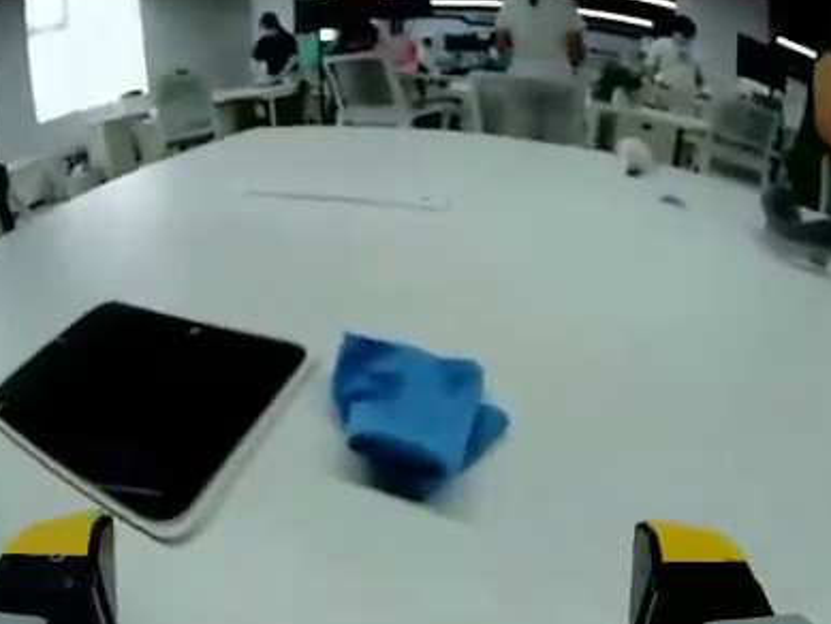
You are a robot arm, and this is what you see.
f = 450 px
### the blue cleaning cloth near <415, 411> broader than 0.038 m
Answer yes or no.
yes

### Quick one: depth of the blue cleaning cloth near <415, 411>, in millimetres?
roughly 235 mm

